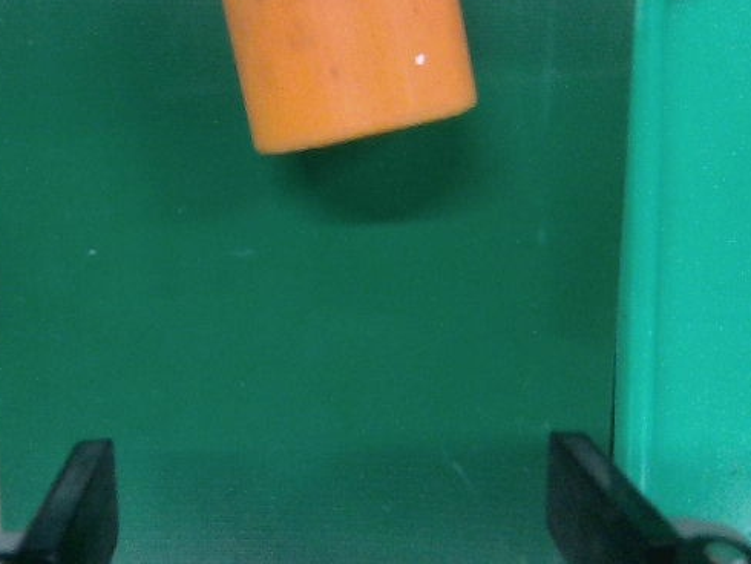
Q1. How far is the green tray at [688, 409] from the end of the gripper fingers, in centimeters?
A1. 15.0

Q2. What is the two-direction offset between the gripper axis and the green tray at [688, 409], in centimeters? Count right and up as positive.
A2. (12.7, -2.3)

